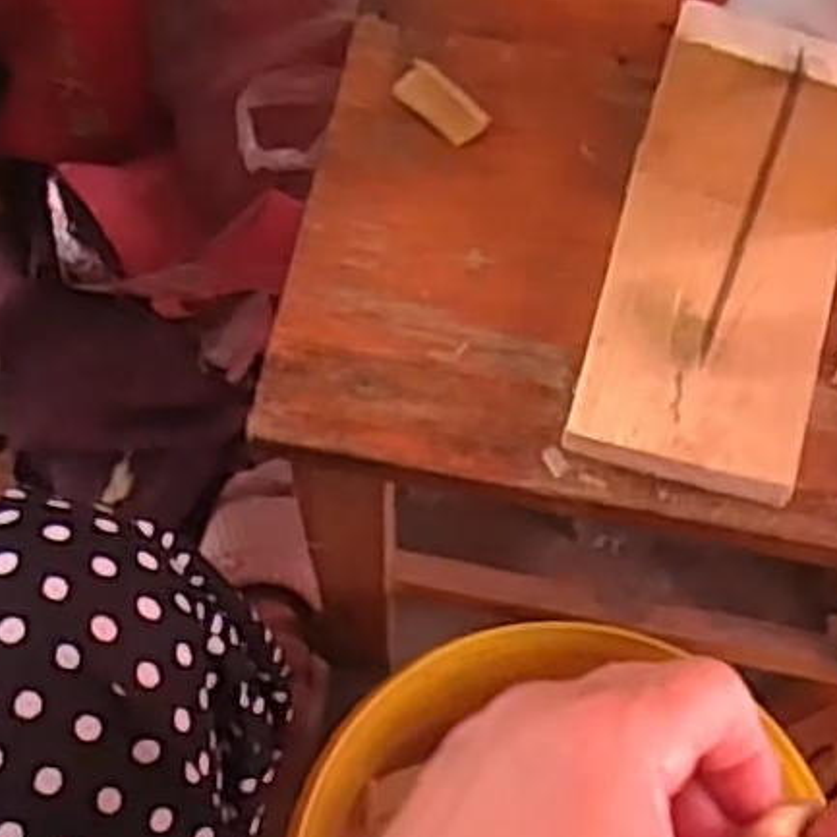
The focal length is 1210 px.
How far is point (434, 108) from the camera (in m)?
0.448
